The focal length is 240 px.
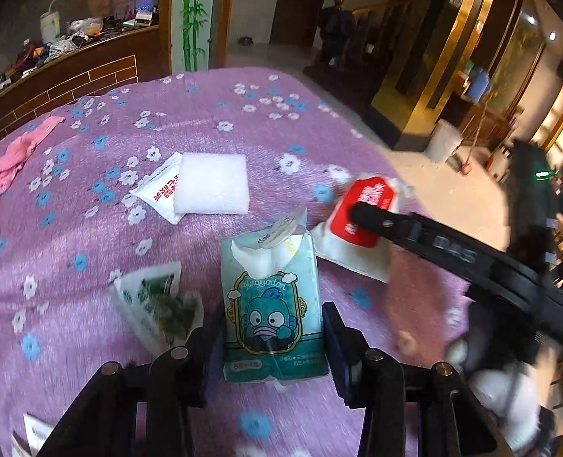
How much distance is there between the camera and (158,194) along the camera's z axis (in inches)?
8.65

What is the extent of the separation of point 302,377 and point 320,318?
28 mm

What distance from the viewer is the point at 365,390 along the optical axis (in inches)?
2.43

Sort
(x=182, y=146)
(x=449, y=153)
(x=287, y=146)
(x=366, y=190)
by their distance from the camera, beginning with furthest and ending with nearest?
(x=449, y=153) > (x=287, y=146) > (x=182, y=146) > (x=366, y=190)

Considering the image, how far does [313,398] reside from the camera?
0.468ft

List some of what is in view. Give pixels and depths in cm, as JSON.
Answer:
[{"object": "blue tissue pack", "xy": [272, 307], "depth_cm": 10.3}]

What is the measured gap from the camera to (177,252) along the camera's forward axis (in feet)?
0.631

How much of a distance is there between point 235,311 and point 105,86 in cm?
108.6

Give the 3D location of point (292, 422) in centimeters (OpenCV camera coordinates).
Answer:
(0.9, 13.5, 13.0)

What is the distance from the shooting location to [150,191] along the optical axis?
221 millimetres

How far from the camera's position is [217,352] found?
0.268 ft

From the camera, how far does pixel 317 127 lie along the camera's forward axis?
34.7 cm

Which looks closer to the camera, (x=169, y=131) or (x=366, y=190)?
(x=366, y=190)

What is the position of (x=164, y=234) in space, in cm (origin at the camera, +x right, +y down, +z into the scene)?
(-10.5, 0.5, 20.1)

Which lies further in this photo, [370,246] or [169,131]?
[169,131]

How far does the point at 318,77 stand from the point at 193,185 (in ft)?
9.827

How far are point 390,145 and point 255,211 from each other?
6.506ft

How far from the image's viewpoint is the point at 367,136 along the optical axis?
1.884 m
